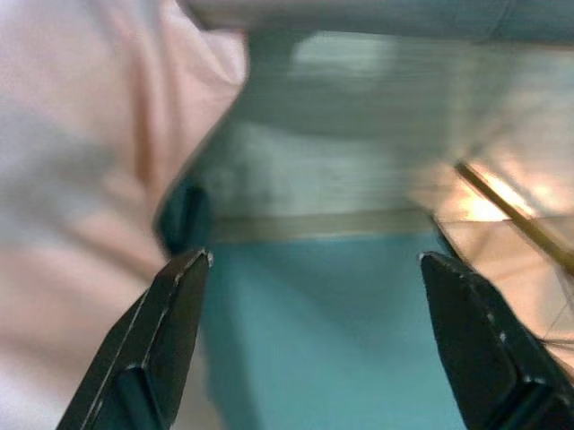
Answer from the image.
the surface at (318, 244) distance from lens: 33.4 inches.
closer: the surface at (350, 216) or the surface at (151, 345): The surface at (151, 345).
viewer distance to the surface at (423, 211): 34.1 inches.
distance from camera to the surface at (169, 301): 3.1 inches.
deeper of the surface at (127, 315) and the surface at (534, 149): The surface at (534, 149).
